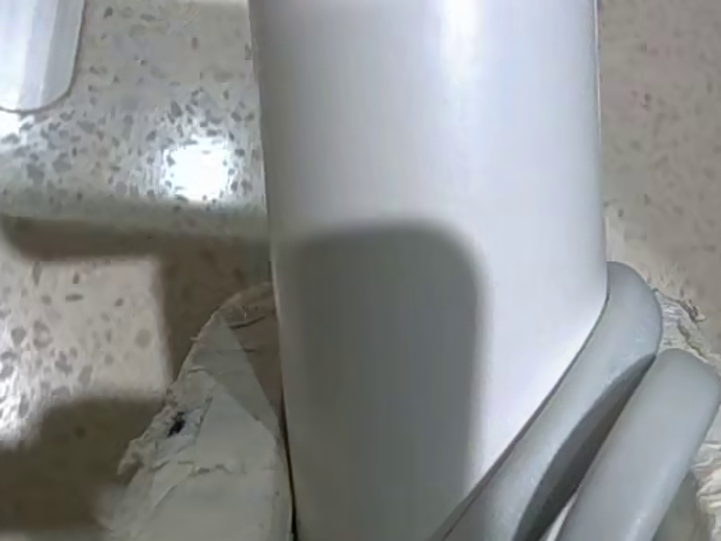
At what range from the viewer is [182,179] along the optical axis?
9.56 inches

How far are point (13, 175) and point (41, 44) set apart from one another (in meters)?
0.036

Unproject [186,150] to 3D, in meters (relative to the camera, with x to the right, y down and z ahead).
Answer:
(-0.046, -0.032, 0.245)

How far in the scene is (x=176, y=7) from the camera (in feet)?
0.830

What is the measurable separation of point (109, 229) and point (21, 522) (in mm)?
75

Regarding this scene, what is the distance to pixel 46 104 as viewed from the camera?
23.4 cm

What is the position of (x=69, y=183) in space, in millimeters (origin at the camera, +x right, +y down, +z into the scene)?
(-73, -21, 231)

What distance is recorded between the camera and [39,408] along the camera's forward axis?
0.710ft

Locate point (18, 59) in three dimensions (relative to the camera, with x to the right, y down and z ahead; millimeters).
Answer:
(-86, -53, 234)

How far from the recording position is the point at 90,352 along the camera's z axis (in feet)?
0.734

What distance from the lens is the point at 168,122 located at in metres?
0.245

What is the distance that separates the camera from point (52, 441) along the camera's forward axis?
216mm

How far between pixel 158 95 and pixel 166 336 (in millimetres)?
65

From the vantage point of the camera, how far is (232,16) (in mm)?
259

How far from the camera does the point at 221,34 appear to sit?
25.6 centimetres
